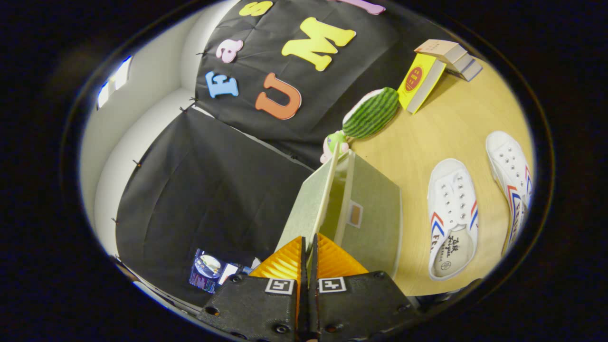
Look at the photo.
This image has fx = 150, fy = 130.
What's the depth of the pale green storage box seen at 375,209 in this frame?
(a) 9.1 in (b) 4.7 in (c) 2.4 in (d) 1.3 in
a

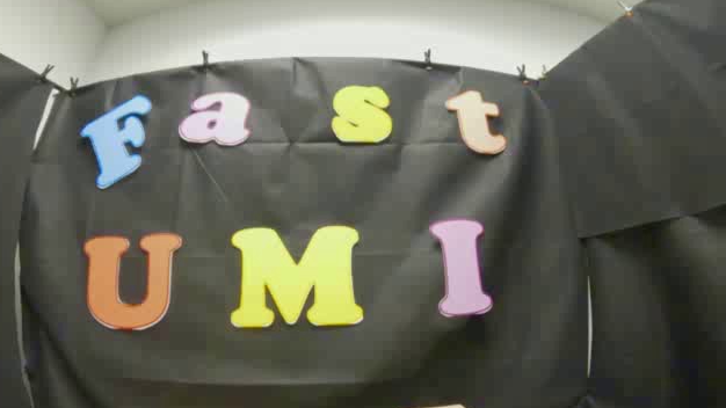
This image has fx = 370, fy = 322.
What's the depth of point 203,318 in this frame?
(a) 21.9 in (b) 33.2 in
b

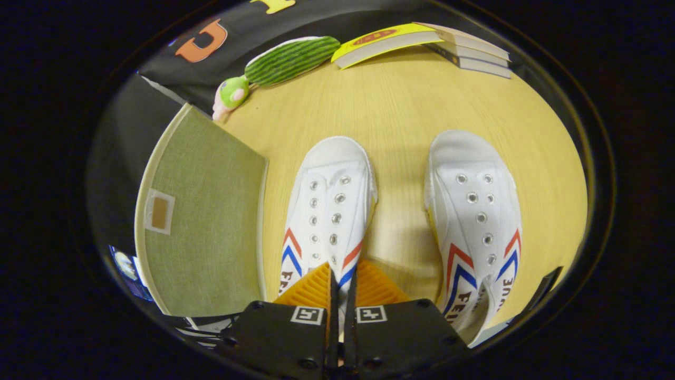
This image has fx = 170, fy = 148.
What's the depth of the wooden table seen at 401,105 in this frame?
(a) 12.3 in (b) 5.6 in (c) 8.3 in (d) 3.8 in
c

